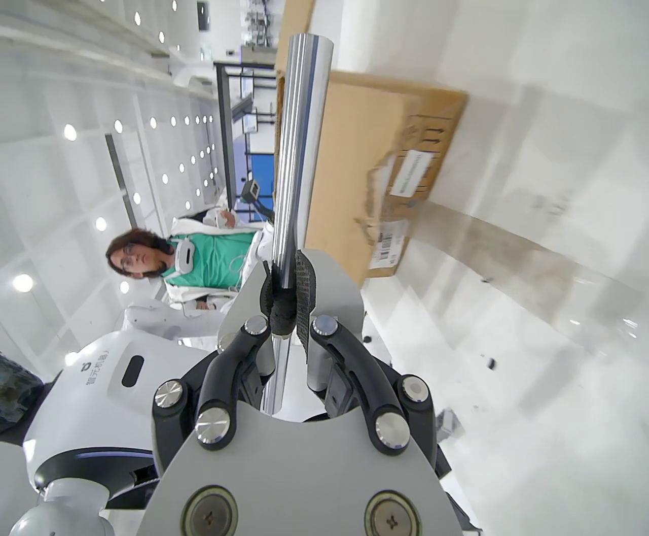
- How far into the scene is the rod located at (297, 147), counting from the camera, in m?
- 0.097 m
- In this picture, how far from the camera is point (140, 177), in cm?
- 438.6 cm
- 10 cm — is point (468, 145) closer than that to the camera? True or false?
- false
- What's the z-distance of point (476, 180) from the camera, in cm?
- 21.4 cm
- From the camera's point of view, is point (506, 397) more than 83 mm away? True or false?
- true
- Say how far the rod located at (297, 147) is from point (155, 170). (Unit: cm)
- 581.5 cm
